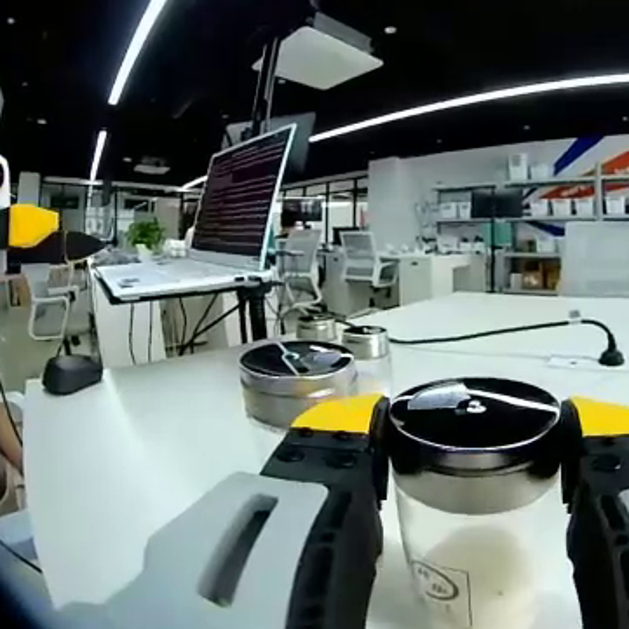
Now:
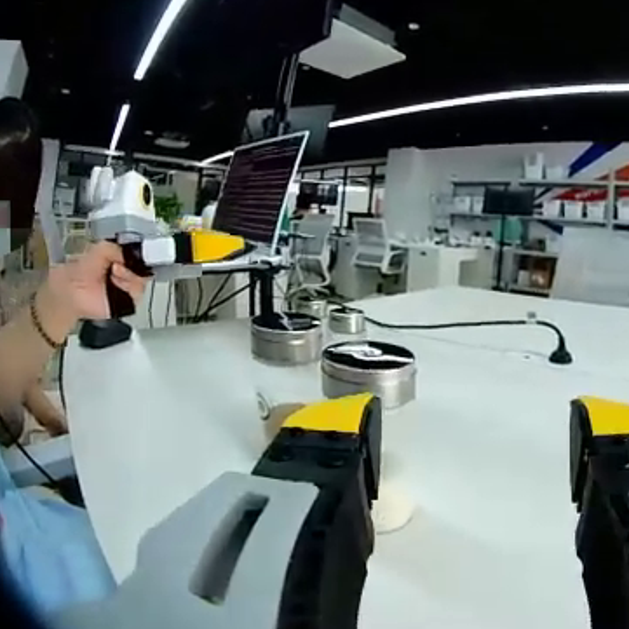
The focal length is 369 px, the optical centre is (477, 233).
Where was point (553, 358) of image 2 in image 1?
[603, 360]
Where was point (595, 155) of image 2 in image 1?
[579, 152]
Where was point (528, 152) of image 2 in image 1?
[512, 153]
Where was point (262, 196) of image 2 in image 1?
[244, 209]
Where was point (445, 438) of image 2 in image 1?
hidden
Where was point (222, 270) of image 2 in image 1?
[206, 291]
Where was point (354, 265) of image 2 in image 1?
[345, 280]
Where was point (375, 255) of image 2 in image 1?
[365, 268]
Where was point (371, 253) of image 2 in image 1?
[361, 267]
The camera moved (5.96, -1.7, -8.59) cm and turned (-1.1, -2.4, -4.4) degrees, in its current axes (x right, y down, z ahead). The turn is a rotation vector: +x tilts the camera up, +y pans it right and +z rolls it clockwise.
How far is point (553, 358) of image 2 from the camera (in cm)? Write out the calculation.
Same point in image 1: (603, 360)
Lens distortion: too large to triangulate
Depth by eye ~ 54.5 cm
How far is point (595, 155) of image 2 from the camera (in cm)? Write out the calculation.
Same point in image 1: (579, 152)
Lens distortion: small
With the camera's turn undone = (579, 152) rotated by (1.1, 2.4, 4.4) degrees = (603, 152)
Disparity in x = 603 - 595 = 8 px, too small to triangulate
Depth by eye ~ 512.0 cm
